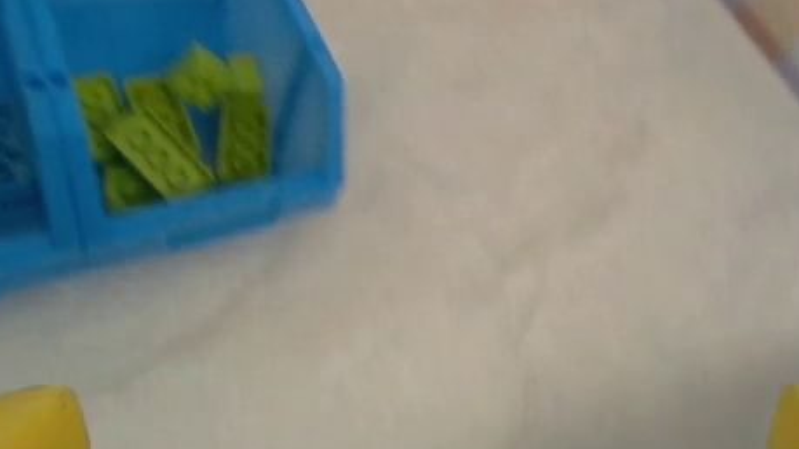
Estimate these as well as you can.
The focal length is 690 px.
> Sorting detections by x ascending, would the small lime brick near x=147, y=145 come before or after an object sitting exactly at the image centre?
Before
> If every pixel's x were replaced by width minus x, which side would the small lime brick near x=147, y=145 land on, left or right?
Right
